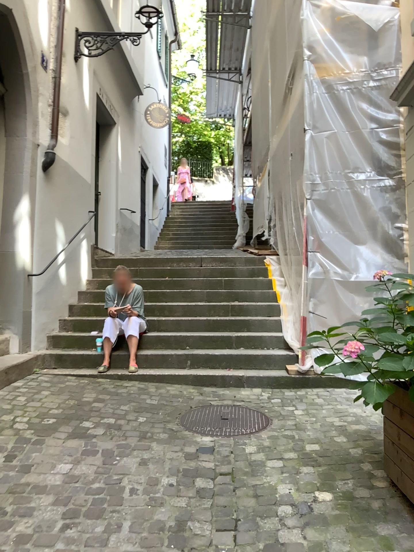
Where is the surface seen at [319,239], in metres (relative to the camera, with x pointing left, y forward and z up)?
(-1.10, 4.55, 0.35)

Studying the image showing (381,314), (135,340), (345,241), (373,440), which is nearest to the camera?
(381,314)

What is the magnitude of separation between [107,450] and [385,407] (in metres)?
1.65

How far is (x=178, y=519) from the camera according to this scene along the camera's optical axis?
7.05 feet

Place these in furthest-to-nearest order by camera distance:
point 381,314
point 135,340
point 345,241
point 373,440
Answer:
point 135,340, point 345,241, point 373,440, point 381,314

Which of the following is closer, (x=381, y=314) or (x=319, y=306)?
(x=381, y=314)

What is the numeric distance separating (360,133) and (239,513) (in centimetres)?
371

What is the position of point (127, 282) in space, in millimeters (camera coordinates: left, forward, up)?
(829, 4750, -83)

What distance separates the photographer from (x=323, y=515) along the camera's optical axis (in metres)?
2.12

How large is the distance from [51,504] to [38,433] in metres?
0.85

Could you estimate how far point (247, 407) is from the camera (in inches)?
147

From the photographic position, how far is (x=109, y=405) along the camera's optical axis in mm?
3643

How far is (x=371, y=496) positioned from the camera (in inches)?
88.3

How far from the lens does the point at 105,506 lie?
224 centimetres

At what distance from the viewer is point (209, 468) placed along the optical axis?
8.70 ft

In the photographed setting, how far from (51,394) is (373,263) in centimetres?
310

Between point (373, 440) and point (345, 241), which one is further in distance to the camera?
point (345, 241)

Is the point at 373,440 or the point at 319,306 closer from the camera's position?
the point at 373,440

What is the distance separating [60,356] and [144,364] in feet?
3.03

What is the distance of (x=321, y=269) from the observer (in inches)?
178

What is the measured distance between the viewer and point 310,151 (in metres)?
4.70

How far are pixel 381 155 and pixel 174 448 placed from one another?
330 centimetres

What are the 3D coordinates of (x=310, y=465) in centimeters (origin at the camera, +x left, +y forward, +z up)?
(-58, 261, -108)
